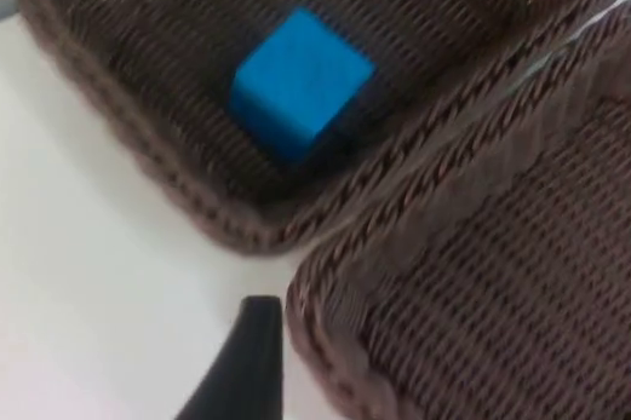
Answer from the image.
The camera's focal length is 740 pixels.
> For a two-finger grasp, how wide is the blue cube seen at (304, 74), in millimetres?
67 mm.
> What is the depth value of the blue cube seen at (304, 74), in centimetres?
36 cm.
